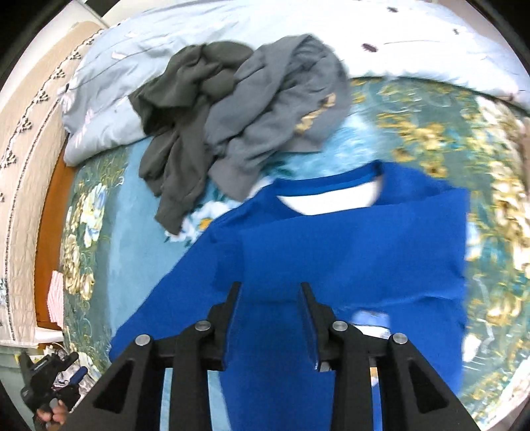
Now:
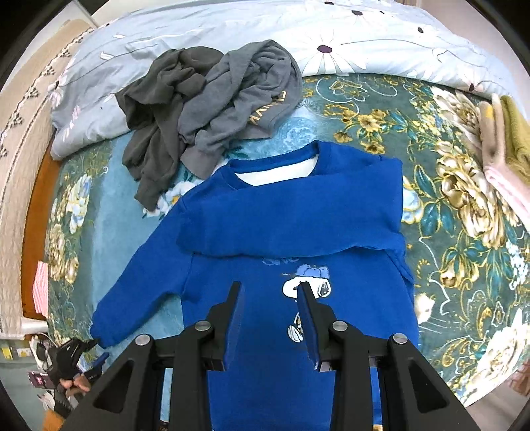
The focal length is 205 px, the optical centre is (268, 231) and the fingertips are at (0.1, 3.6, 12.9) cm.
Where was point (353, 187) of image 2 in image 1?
[419, 221]
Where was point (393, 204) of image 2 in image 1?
[459, 243]
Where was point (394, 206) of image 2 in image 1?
[460, 245]
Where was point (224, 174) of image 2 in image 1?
[268, 197]
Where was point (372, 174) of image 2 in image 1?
[439, 207]
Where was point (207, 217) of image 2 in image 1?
[248, 251]
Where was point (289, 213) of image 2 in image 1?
[348, 252]
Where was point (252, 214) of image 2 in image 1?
[305, 252]
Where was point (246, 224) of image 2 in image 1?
[298, 263]
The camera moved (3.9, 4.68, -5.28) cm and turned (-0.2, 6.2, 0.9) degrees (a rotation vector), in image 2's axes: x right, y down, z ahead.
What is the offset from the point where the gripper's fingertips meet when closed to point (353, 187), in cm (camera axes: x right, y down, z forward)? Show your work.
Match in image 1: (419, 221)
Lens distortion: too large to triangulate
Estimated depth ≈ 26.3 cm
Right of the camera ≈ 11.8 cm
Down from the camera ≈ -6.0 cm
From the fingertips = (right, down, depth) - fingertips = (11.8, -6.0, 26.3) - (0.1, 3.6, 12.9) = (11.7, -9.6, 13.4) cm
Between the fingers? no
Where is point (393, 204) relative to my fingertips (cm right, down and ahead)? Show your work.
Match in image 1: (459, 243)
Lens distortion: too large to triangulate
Estimated depth ≈ 24.0 cm
Right of the camera ≈ 17.0 cm
Down from the camera ≈ -3.7 cm
From the fingertips = (right, down, depth) - fingertips = (17.0, -3.7, 24.0) - (0.1, 3.6, 12.9) = (16.9, -7.3, 11.1) cm
Between the fingers? no
